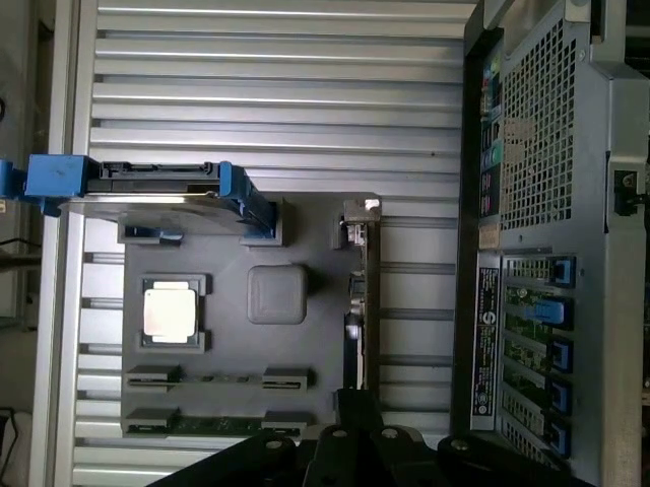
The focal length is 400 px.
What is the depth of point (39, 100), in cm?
114.2
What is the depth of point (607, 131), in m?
0.174
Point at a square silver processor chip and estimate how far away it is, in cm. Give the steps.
Pixel: (170, 308)
Endpoints: (143, 313), (195, 313)
Apparent size = 195 - 143 = 52 px
Real size ~ 4.2 cm
Distance from the camera = focal length * real size / apparent size = 400 * 4.2 / 52 = 32.3 cm
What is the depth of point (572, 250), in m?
0.196
